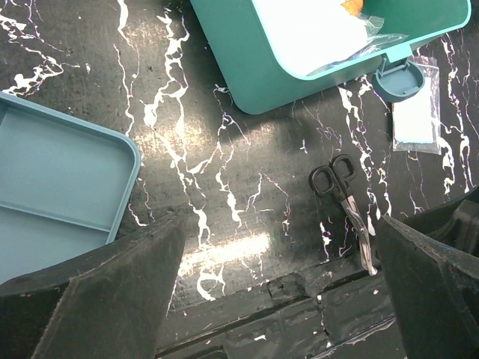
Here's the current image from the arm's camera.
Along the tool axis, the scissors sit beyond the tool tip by 0.159 meters.
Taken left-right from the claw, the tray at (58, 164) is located 0.186 meters left.
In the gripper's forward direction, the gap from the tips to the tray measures 0.099 meters.
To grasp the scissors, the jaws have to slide right.
